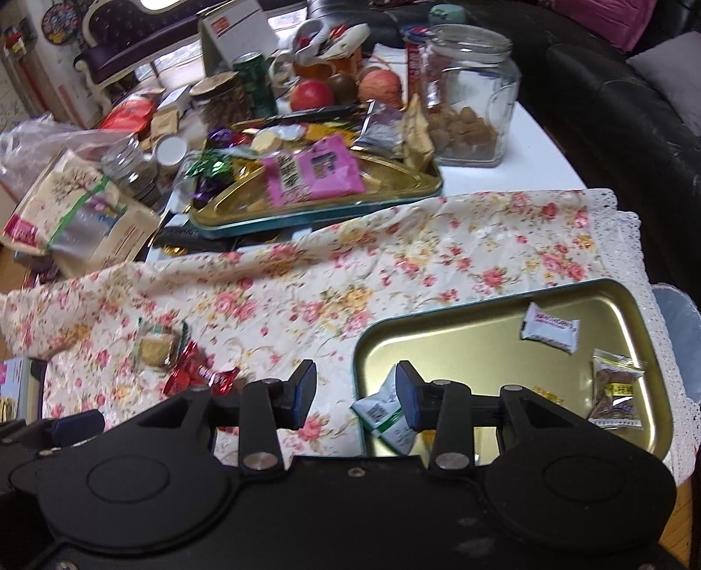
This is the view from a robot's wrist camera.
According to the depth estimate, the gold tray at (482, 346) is 28.8 centimeters from the camera.
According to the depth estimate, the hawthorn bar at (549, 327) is 27.5 centimeters from the camera.
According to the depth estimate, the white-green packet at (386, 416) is 23.5 centimeters from the camera.
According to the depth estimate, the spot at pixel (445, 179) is 41.1 centimeters from the camera.
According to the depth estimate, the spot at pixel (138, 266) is 32.1 centimeters from the camera.
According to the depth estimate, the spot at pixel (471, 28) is 31.0 centimeters from the camera.
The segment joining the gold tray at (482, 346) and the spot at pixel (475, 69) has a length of 31.1 centimeters.
